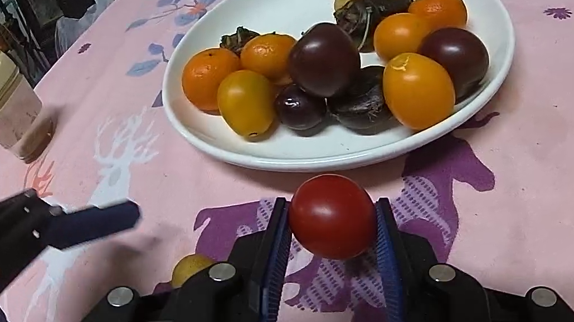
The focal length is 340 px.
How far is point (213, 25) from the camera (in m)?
0.292
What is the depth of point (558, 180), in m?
0.148
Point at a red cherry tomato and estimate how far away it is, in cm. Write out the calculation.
Position in the image: (332, 218)
Endpoints: (288, 216), (375, 216)
Apparent span = 375 - 288 = 87 px
True span ≈ 3.0 cm
Depth = focal length · true span / apparent span = 340 · 3.0 / 87 = 11.7 cm
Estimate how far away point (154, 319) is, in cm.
6.4
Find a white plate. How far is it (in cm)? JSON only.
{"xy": [286, 3], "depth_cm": 31.8}
